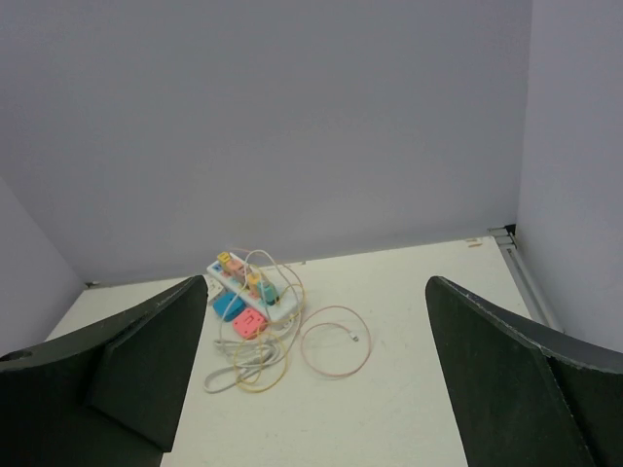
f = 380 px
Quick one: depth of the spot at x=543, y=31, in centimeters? About 61.5 centimeters.
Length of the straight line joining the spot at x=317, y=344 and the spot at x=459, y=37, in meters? About 0.614 meters.
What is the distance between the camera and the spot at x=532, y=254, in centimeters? About 78.8 centimeters.
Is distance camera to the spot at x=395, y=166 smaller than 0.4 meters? No.
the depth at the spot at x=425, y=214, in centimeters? About 89.0 centimeters.
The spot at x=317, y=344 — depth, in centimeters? About 73.7 centimeters.
